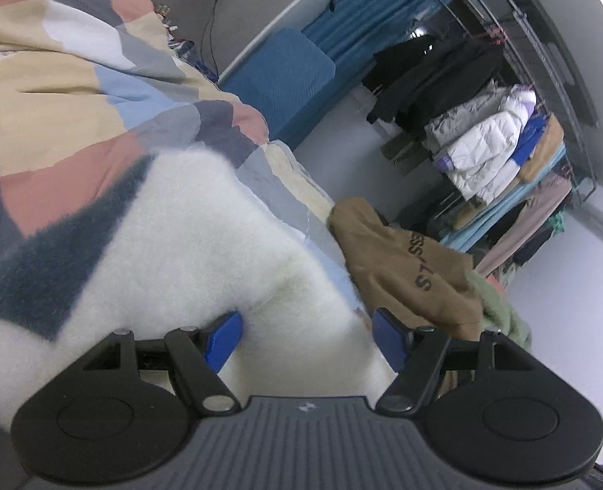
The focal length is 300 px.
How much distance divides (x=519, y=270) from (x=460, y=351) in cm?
237.5

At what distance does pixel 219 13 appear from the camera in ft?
3.299

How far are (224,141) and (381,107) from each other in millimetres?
950

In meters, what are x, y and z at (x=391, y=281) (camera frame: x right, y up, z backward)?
(0.166, -0.067, -0.535)

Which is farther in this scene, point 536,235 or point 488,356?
point 536,235

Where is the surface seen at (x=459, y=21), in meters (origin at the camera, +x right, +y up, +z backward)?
(1.022, 1.465, -1.354)

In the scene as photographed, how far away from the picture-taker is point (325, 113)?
192.6cm

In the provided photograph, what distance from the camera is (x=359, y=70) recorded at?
175.4cm

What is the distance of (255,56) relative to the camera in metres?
1.142

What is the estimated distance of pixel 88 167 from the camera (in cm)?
24.7

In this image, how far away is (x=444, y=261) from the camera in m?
0.663

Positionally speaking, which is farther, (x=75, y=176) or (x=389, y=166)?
(x=389, y=166)

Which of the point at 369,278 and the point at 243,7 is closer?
the point at 369,278

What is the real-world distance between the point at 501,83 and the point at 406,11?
79.1 centimetres

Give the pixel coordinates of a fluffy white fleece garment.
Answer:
(211, 247)

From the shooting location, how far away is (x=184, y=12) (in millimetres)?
974

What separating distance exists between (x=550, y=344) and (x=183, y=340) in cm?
209.9

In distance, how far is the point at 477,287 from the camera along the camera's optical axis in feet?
2.369
